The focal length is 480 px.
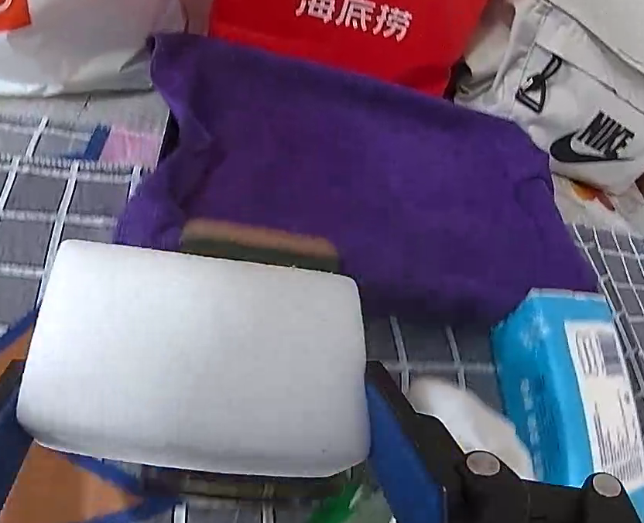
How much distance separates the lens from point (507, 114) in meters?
0.442

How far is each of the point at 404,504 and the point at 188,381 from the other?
52mm

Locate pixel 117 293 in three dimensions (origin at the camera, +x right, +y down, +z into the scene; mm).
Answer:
(-46, 8, 100)

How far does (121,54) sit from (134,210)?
6.06 inches

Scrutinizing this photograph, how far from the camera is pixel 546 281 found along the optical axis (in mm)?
362

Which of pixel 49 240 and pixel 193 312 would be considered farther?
pixel 49 240

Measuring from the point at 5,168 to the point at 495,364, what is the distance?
359 millimetres

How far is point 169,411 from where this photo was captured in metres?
0.092

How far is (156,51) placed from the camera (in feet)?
0.987

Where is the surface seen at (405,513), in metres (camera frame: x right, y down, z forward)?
(0.018, 0.047, 0.080)

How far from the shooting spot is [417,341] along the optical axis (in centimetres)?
30.0

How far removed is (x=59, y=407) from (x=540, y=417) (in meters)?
0.265

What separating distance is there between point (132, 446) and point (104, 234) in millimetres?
202

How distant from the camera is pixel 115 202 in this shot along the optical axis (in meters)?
0.277

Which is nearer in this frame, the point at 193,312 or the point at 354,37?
the point at 193,312

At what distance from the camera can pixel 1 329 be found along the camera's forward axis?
0.681 ft

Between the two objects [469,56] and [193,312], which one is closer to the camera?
[193,312]

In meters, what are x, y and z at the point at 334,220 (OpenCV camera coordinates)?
(0.009, -0.028, 0.327)

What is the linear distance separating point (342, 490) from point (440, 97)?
0.344 meters

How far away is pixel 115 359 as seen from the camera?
3.65 inches

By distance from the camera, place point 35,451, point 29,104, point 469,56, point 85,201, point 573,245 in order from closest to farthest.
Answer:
point 35,451, point 85,201, point 29,104, point 573,245, point 469,56

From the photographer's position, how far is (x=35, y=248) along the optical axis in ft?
0.787

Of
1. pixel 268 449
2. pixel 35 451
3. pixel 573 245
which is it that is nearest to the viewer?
pixel 268 449
